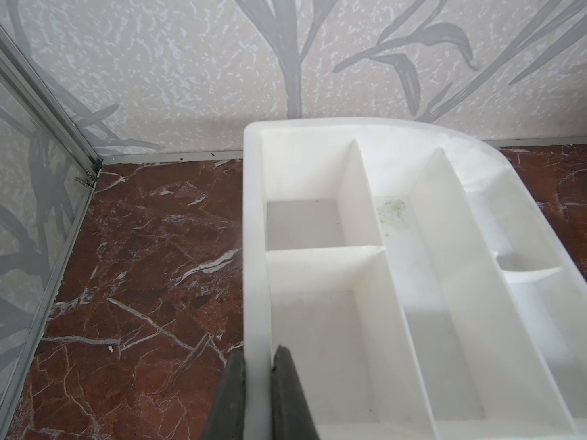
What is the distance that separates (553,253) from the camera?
0.17 meters

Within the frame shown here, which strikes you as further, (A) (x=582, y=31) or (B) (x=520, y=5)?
(A) (x=582, y=31)

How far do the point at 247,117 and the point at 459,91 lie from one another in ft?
1.13

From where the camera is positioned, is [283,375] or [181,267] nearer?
[283,375]

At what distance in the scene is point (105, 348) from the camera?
324 millimetres

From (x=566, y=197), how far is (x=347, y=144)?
49.2 cm

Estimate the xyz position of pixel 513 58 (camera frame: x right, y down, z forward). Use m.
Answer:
(0.316, -0.221, 0.428)

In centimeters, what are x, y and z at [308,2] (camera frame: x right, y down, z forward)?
(1.7, -25.2, 33.1)

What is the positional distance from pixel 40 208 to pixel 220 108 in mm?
326

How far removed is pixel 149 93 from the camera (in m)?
0.40

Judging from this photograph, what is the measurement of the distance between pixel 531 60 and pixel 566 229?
0.24 metres

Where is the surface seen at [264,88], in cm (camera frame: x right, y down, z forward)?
(-4.7, -19.4, 41.8)

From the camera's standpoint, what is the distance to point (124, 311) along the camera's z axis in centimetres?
34.6

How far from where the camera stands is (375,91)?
44.6 cm

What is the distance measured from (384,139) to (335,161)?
0.103 ft

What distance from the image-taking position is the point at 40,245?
38.9 cm

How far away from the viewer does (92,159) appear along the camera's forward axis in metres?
0.47

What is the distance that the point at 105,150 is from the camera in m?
0.48

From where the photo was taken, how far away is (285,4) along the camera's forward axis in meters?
0.33

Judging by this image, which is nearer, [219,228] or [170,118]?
[219,228]

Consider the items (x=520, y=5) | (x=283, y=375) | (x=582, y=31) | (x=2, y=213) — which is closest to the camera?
(x=283, y=375)

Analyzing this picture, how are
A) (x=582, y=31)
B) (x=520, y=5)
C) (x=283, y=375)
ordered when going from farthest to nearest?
1. (x=582, y=31)
2. (x=520, y=5)
3. (x=283, y=375)

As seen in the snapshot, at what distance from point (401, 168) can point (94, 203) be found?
466 millimetres
